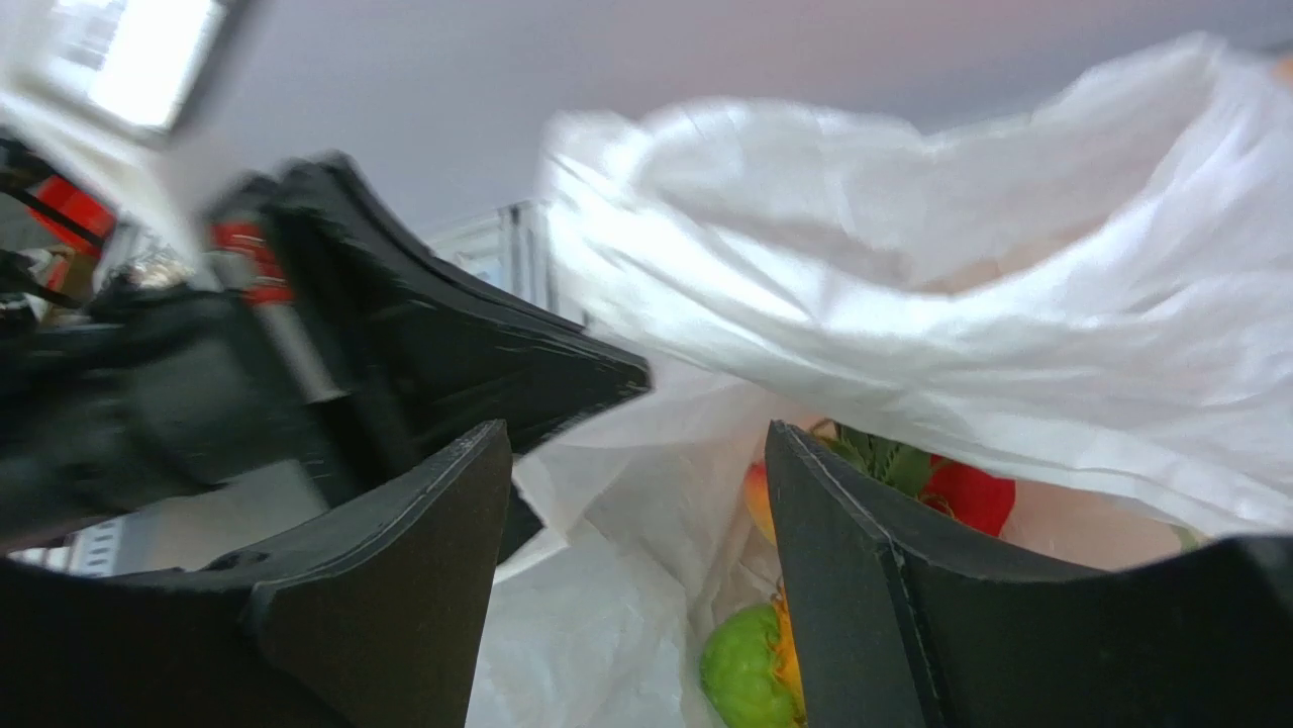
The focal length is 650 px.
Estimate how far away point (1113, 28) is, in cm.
49.1
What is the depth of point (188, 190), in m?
0.147
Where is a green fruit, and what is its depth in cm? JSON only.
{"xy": [741, 667], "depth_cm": 34.2}
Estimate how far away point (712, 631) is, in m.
0.373
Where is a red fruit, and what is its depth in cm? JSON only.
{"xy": [971, 495], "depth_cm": 34.0}
